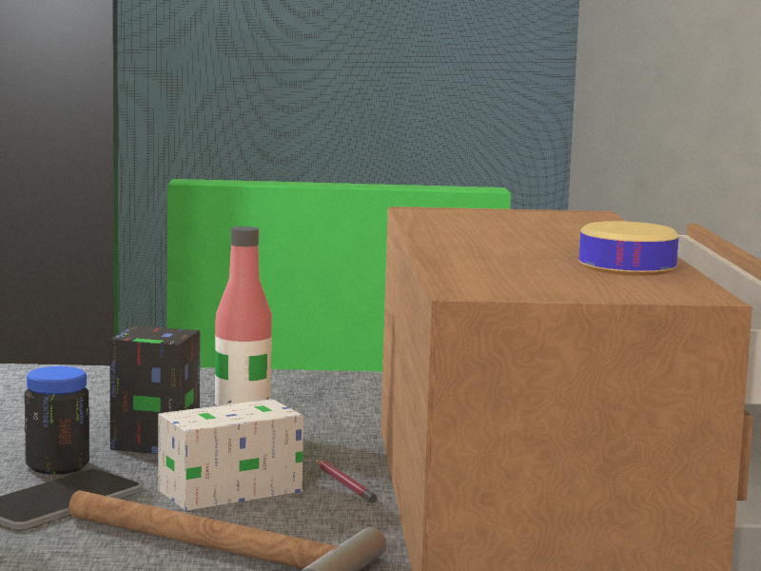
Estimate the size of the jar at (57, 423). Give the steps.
Real span ≈ 10.7 cm
Edges: (57, 366), (57, 474)
Apparent span = 474 - 366 = 108 px
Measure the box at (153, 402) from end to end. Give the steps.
Real span ≈ 13.2 cm
Edges: (153, 453), (155, 327)
Apparent span = √((155 - 153)² + (453 - 327)²) = 126 px
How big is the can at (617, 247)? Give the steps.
Real span ≈ 8.4 cm
Edges: (579, 245), (677, 251)
Apparent span = √((677 - 579)² + (251 - 245)²) = 98 px
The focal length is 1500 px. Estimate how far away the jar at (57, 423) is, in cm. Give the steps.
Distance = focal length × real span / apparent span = 1500 × 10.7 / 108 = 148.6 cm
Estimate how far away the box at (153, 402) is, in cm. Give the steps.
Distance = focal length × real span / apparent span = 1500 × 13.2 / 126 = 157.1 cm
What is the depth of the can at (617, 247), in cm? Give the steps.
Distance = focal length × real span / apparent span = 1500 × 8.4 / 98 = 128.6 cm
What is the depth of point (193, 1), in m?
4.408
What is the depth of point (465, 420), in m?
1.170
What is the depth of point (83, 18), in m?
2.610
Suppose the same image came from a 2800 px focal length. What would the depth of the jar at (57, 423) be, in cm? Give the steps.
Distance = focal length × real span / apparent span = 2800 × 10.7 / 108 = 277.4 cm
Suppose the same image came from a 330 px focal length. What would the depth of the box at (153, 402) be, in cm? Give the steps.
Distance = focal length × real span / apparent span = 330 × 13.2 / 126 = 34.6 cm
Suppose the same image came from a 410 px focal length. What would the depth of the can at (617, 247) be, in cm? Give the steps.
Distance = focal length × real span / apparent span = 410 × 8.4 / 98 = 35.1 cm
